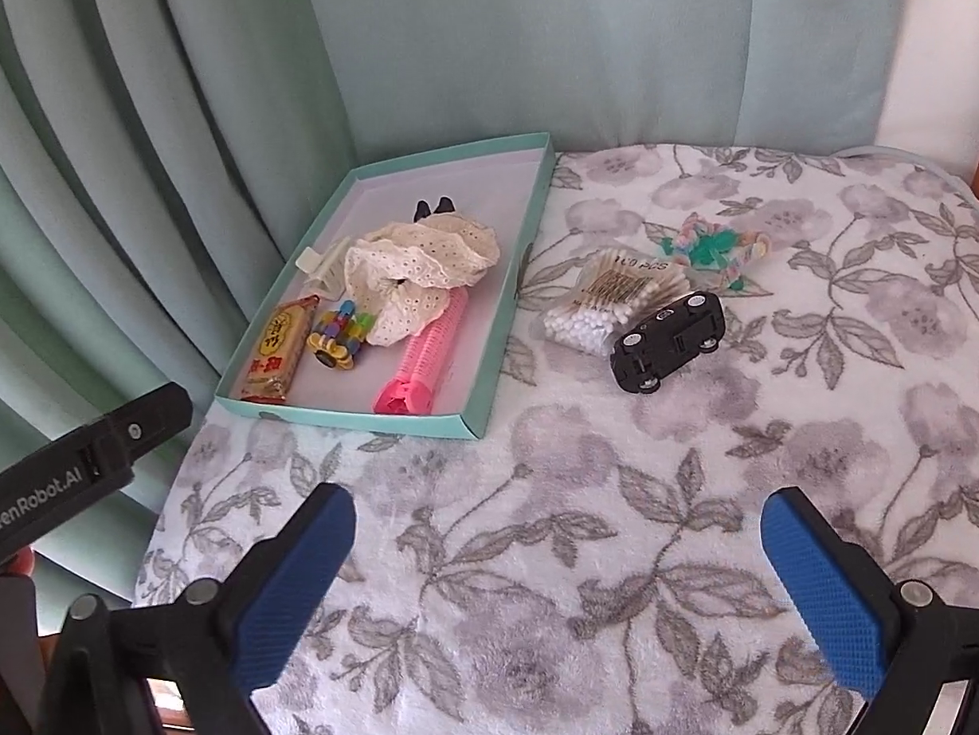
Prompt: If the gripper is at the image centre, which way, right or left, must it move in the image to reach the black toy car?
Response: Right.

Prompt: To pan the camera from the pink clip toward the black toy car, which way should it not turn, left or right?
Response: Left.

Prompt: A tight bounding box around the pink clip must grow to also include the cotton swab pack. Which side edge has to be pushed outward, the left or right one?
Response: Right.

